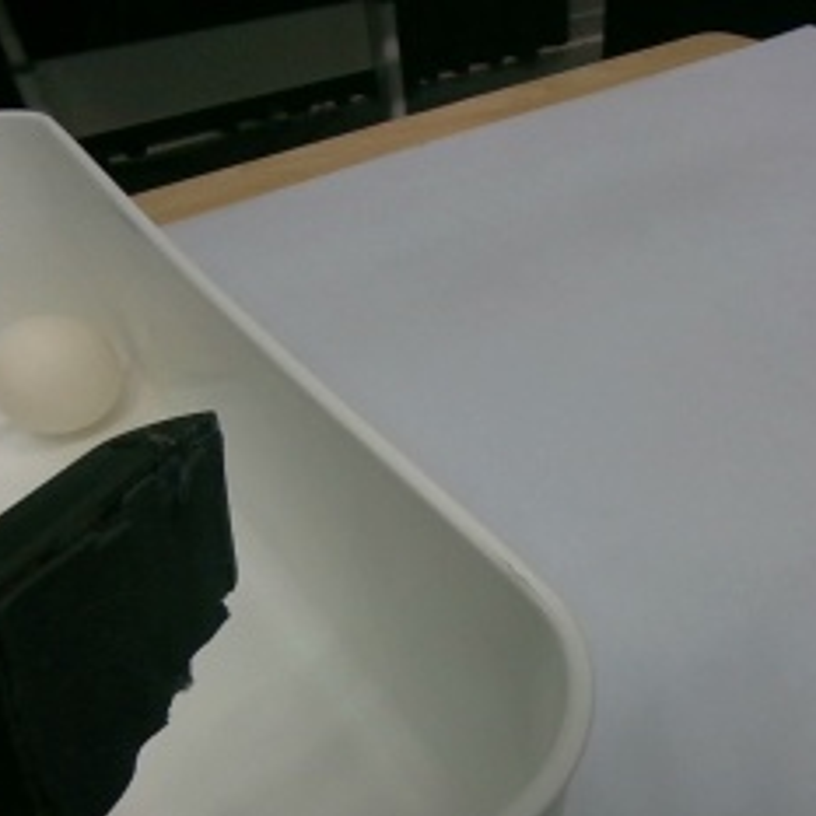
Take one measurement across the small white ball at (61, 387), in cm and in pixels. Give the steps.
Real size ≈ 4.2 cm
Opposite edges: (27, 320), (84, 432)
Size in pixels = √((84 - 27)² + (432 - 320)²) = 126 px
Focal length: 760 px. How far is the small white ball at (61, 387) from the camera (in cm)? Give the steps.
Distance from the camera = focal length × real size / size in pixels = 760 × 4.2 / 126 = 25.3 cm
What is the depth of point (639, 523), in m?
0.233
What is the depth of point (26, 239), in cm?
26.1
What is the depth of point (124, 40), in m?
1.563
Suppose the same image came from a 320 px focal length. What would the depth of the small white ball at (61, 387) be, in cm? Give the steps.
Distance from the camera = focal length × real size / size in pixels = 320 × 4.2 / 126 = 10.7 cm
